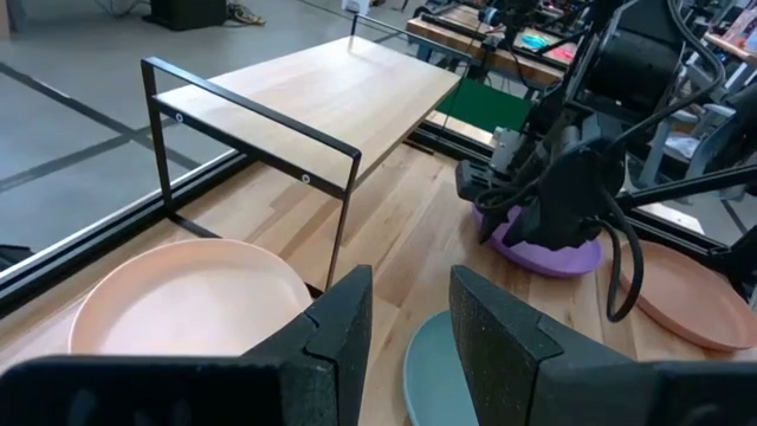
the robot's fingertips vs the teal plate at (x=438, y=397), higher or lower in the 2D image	higher
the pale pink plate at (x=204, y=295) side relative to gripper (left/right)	left
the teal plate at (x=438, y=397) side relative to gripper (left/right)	right
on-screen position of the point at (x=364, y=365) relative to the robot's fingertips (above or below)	below
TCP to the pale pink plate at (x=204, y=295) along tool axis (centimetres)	21.8
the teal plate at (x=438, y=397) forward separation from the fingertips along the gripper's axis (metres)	0.167
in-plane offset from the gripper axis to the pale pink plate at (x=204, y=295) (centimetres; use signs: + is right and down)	(-17.9, 13.9)
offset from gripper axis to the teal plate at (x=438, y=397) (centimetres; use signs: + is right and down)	(4.0, 21.0)
